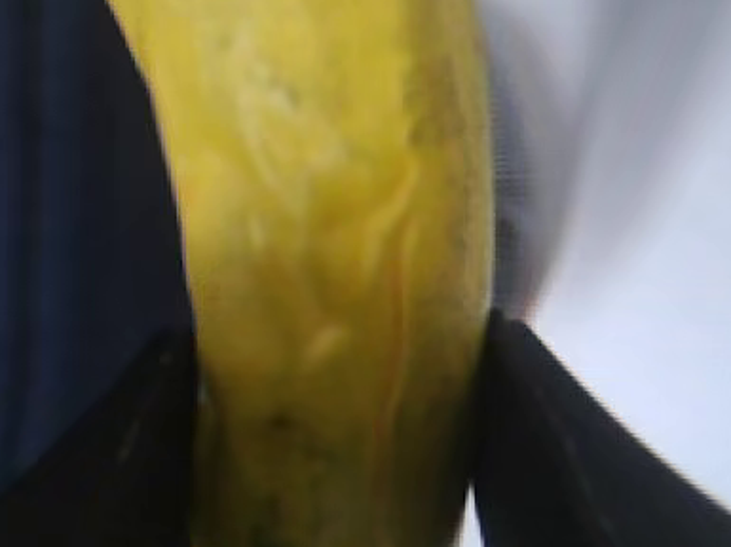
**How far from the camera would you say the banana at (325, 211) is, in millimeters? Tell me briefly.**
The distance between the lens and the banana at (325, 211) is 95mm.

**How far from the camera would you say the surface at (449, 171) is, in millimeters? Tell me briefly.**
The distance between the lens and the surface at (449, 171) is 96mm.

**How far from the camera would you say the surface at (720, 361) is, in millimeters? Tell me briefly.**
The distance between the lens and the surface at (720, 361) is 302mm.

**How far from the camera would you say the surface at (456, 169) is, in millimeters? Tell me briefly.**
The distance between the lens and the surface at (456, 169) is 97mm.

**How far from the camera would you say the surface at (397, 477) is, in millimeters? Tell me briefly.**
The distance between the lens and the surface at (397, 477) is 105mm.

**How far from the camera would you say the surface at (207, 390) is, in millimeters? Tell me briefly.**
The distance between the lens and the surface at (207, 390) is 106mm.

